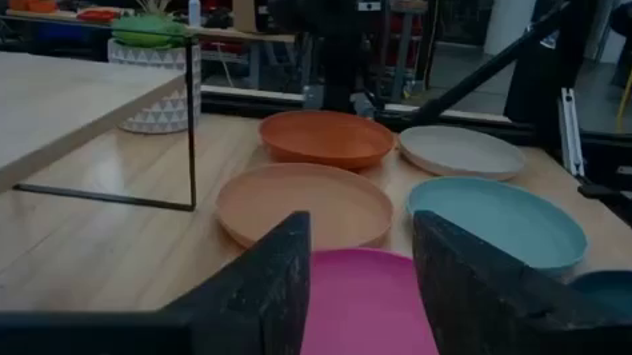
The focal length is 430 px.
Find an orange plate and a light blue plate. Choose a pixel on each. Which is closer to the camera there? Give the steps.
Orange plate: at (331, 139), depth ≈ 66.5 cm
Light blue plate: at (506, 215), depth ≈ 49.6 cm
Comparison: 49.6 < 66.5
Answer: light blue plate
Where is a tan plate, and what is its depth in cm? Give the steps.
Position in the image: (280, 188)
Opposite edges: (216, 202), (392, 209)
Span in pixels = √((392 − 216)² + (209 − 202)²) = 176 px
Physical span ≈ 18.5 cm
Distance from the camera = focal length × physical span ÷ span in pixels = 430 × 18.5 ÷ 176 = 45.2 cm
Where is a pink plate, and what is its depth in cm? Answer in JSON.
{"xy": [370, 354], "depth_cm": 28.9}
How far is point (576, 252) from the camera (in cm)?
42.1
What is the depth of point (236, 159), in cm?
57.0
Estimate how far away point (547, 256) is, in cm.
42.3
